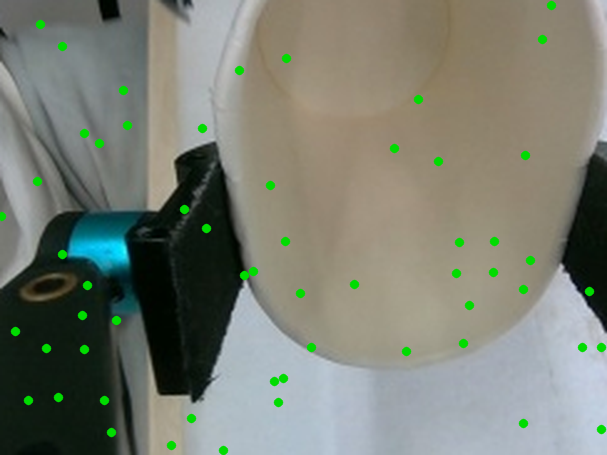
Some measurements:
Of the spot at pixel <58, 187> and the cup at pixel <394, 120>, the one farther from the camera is the spot at pixel <58, 187>.
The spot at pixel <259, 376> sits 21.2 cm from the camera.
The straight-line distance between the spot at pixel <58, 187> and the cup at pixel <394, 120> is 23.8 cm.
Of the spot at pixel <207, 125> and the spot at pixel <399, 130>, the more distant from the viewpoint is the spot at pixel <207, 125>.
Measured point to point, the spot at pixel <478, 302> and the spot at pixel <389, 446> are 11.2 cm apart.
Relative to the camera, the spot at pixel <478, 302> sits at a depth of 11.0 cm.
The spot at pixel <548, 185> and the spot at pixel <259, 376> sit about 14.4 cm from each other.
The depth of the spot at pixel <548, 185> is 9.9 cm.
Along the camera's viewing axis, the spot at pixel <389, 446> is 20.1 cm out.
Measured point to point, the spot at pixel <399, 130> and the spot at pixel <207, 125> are 11.8 cm apart.
